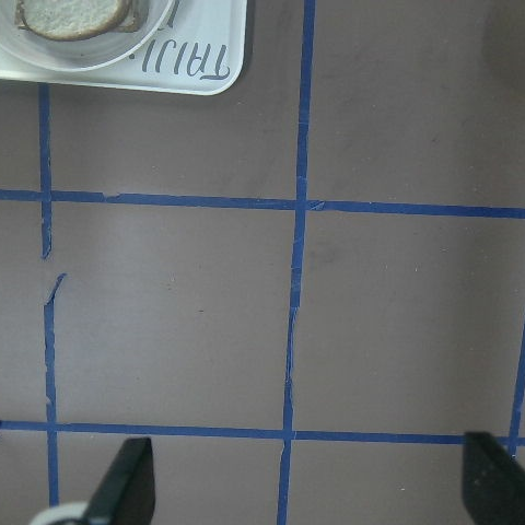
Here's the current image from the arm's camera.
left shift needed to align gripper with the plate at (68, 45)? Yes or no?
Yes
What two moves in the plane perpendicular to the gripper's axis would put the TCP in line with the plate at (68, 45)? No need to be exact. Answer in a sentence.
The in-plane displacement from the gripper axis to the plate at (68, 45) amounts to 19 centimetres left and 22 centimetres up.
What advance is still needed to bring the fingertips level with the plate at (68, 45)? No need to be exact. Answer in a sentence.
The along-axis distance from the fingertips to the plate at (68, 45) works out to 32 centimetres.
